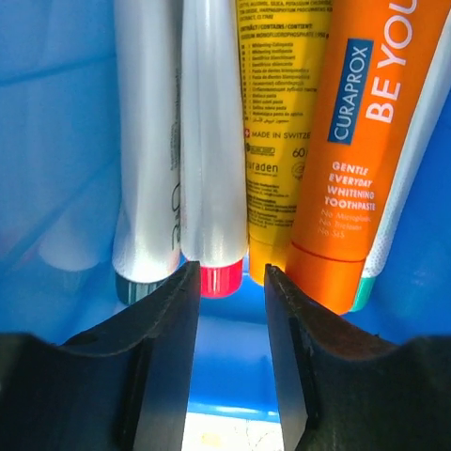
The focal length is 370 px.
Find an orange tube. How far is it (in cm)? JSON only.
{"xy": [383, 41], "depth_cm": 10.6}
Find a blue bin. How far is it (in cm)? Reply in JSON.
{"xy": [30, 110], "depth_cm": 8.4}
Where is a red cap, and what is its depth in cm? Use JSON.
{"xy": [220, 282], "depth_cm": 16.1}
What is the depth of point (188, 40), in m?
0.113
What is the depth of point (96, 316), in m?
0.152
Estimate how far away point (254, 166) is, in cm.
14.4
